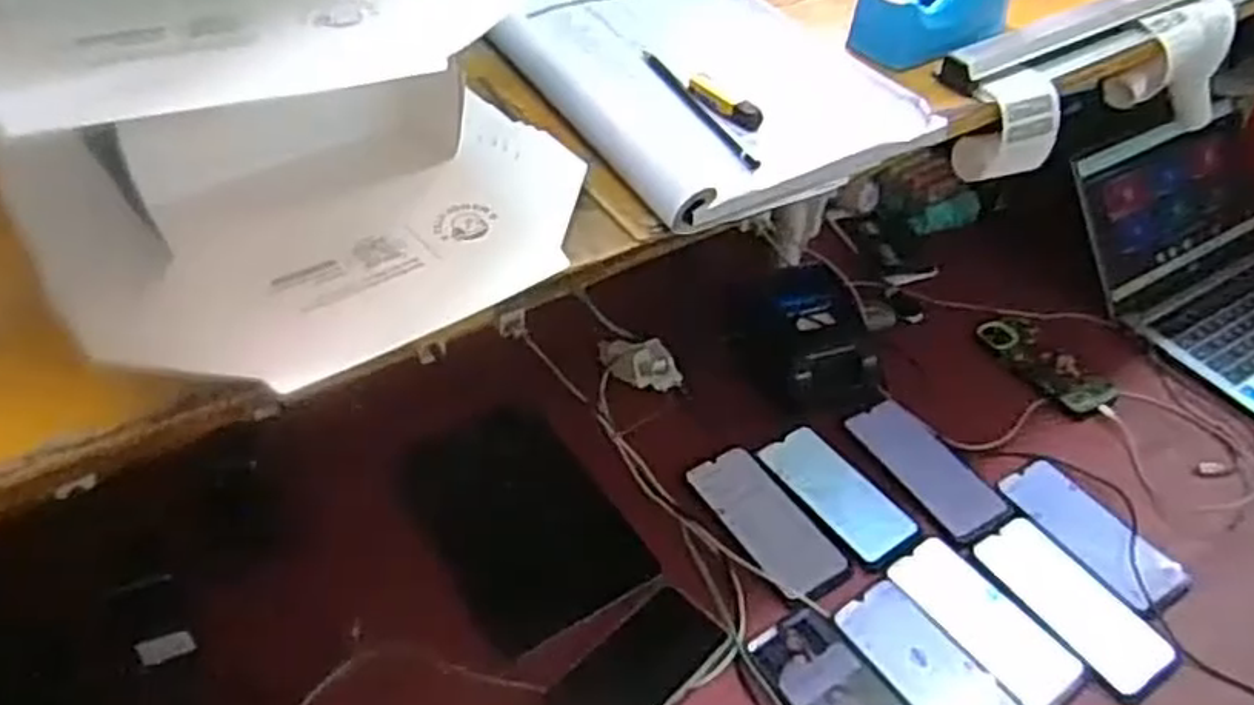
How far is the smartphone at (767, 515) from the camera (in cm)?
90.3
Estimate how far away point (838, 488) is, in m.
0.92
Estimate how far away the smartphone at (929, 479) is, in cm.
94.4
